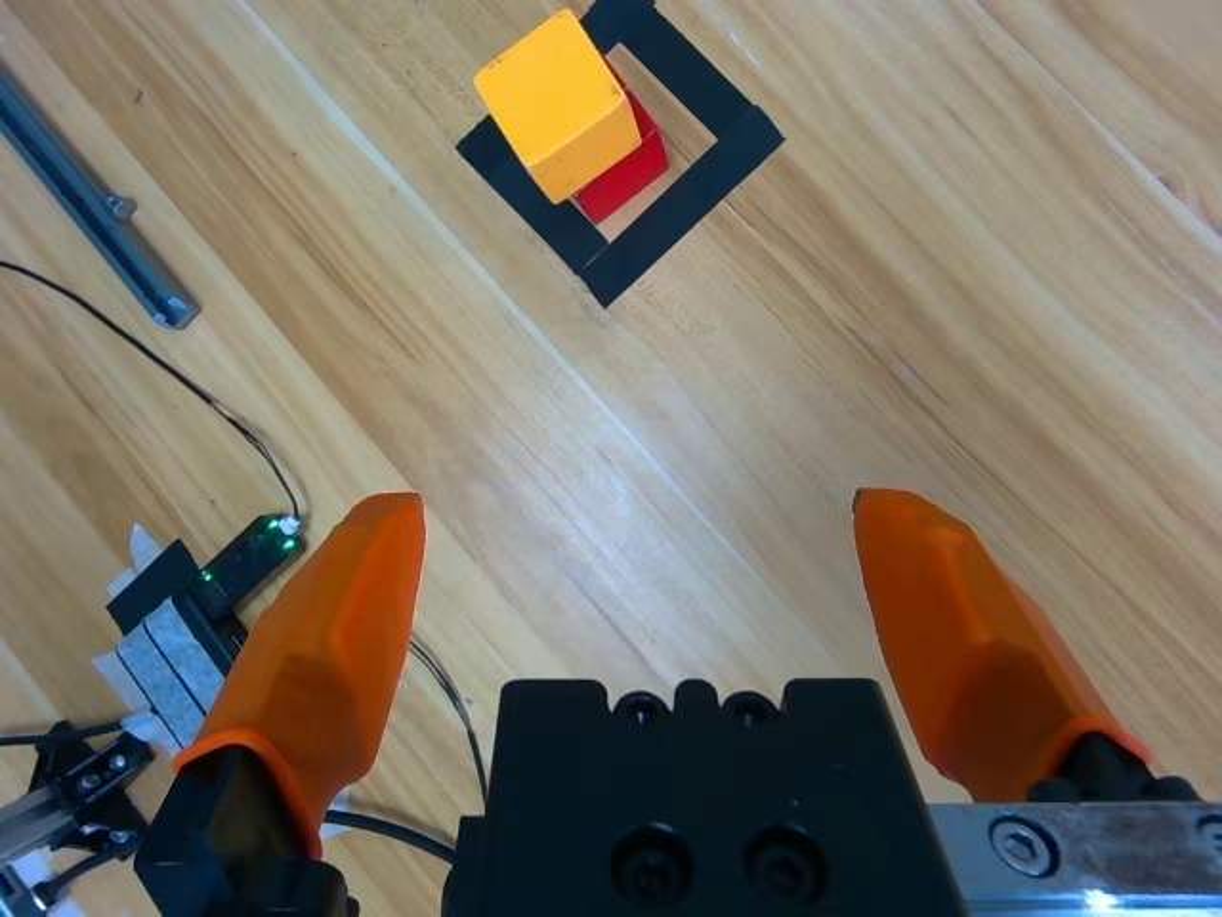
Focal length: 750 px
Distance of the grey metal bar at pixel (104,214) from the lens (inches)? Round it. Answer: 14 inches.
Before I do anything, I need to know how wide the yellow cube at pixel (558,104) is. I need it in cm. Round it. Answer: 4 centimetres.
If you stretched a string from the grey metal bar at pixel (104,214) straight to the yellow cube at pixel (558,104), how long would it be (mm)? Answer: 250 millimetres.
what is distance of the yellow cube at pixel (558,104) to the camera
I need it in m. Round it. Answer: 0.24 metres.
